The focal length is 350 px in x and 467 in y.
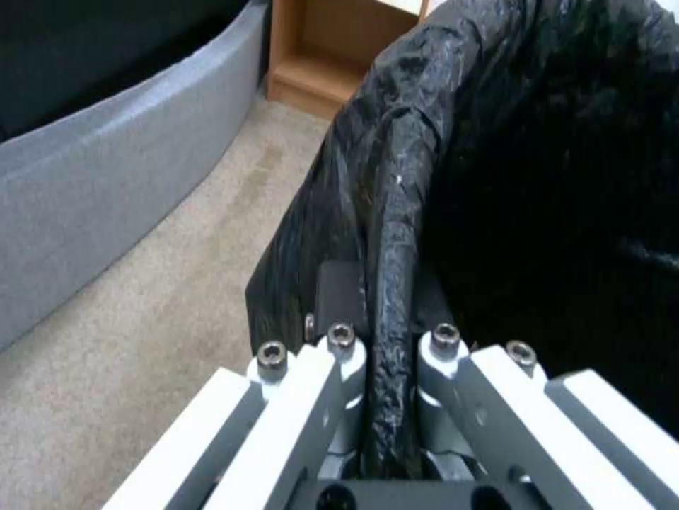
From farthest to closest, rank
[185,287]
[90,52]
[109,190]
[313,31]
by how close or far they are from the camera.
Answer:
[313,31]
[185,287]
[109,190]
[90,52]

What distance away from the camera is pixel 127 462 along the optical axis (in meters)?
0.405

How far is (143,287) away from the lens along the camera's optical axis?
1.813 feet

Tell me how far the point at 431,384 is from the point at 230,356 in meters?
0.472

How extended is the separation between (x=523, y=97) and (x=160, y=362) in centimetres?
49.9

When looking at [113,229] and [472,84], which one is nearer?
[472,84]

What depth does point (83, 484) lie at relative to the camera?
38.3 cm

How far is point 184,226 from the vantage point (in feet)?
2.148

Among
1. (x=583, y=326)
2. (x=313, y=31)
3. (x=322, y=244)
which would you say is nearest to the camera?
(x=322, y=244)

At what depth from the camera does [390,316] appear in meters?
0.093

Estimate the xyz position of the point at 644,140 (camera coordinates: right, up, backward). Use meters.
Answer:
(0.148, 0.041, -0.167)

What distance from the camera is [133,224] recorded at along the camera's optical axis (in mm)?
577

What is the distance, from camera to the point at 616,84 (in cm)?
15.7

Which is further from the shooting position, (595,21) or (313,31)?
(313,31)

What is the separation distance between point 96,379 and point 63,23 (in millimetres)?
340

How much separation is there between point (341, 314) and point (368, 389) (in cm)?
1.8

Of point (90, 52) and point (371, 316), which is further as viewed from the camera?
point (90, 52)

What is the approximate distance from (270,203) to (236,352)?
29.9 centimetres

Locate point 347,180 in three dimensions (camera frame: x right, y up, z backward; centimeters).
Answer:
(0.3, 2.0, -12.9)

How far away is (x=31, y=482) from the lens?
1.227 ft

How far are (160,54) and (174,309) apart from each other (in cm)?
33.0

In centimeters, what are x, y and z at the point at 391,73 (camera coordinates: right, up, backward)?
(1.8, 4.8, -12.3)

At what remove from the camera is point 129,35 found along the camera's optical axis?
1.715 ft
